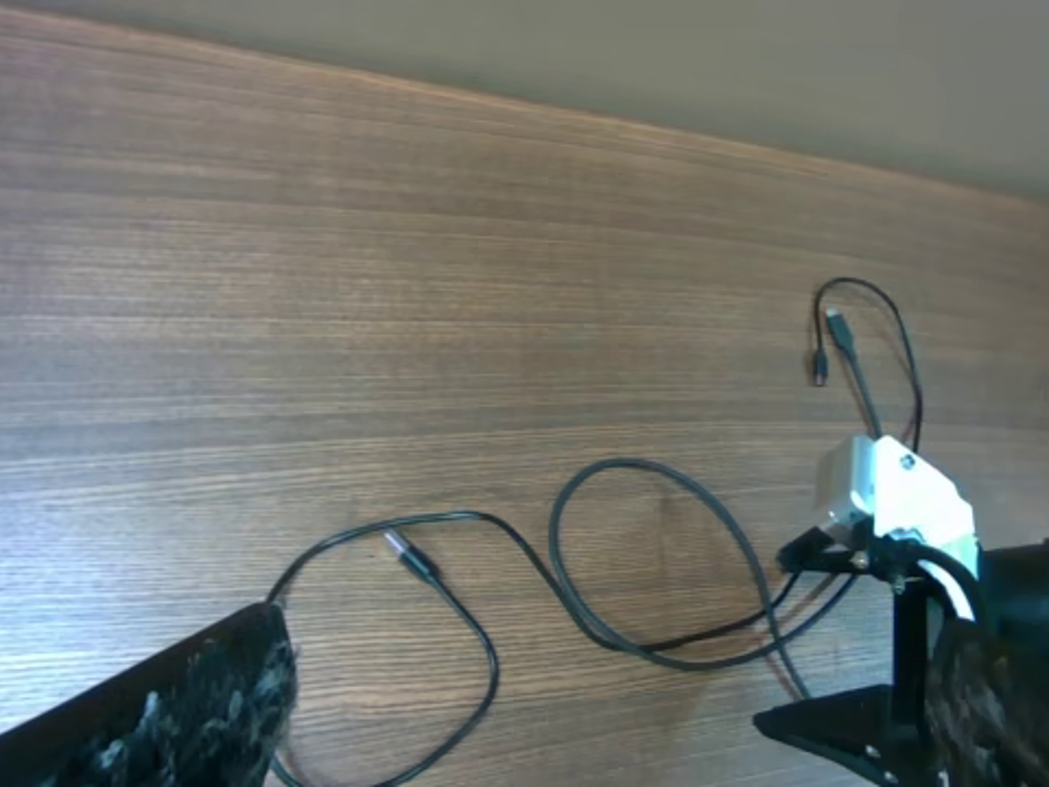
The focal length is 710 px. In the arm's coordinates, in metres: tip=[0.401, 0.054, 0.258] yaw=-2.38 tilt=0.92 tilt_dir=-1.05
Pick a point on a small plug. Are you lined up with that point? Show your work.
Small plug: pixel (416, 560)
Where the gripper would land if lowered straight down: (439, 695)
Offset right in the picture ≈ -0.018 m
Offset up in the picture ≈ 0.060 m
Picture right, in the arm's axes = (cos(yaw), sin(yaw)) = (cos(-2.38), sin(-2.38)) = (-0.724, -0.690)
Picture up, in the arm's axes = (-sin(yaw), cos(yaw)) = (0.690, -0.724)
Move = offset right × picture right + offset up × picture up = -0.018 × (-0.724, -0.690) + 0.060 × (0.690, -0.724) = (0.054, -0.031) m
New position = tip + move = (0.401, 0.054) + (0.054, -0.031) = (0.455, 0.023) m
Distance to move = √(0.054² + (-0.031)²) = 0.062 m
Lined up (within 0.02 m)? 0.062 ≥ 0.02, so no
